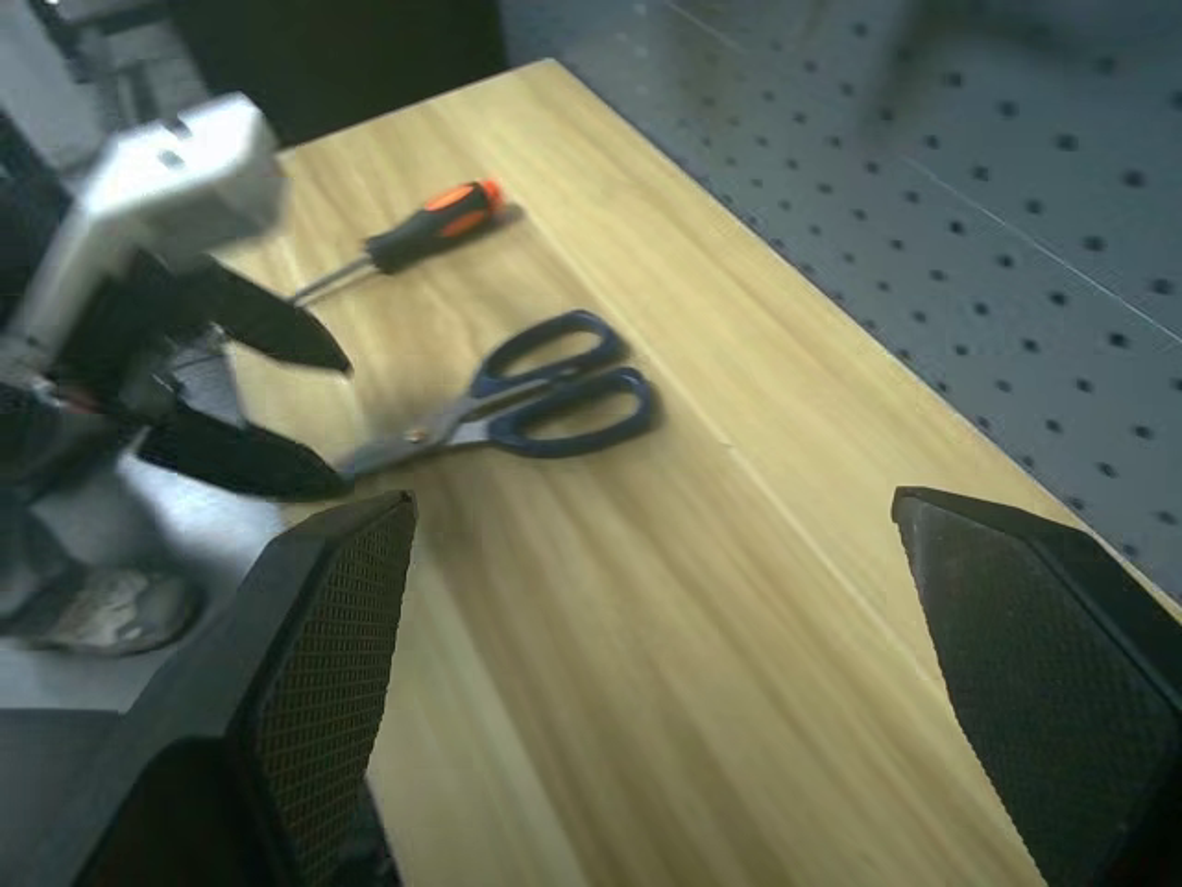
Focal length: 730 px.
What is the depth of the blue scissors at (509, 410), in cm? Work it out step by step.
Actual size ≈ 14.2 cm
Edge pixels: (345, 476), (616, 368)
Size in the image = sqrt((616 - 345)^2 + (476 - 368)^2) = 292 px
Distance from the camera = focal length * actual size / size in the image = 730 * 14.2 / 292 = 35.5 cm
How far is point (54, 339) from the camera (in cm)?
21.2
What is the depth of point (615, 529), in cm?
31.7
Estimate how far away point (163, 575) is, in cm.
102.8
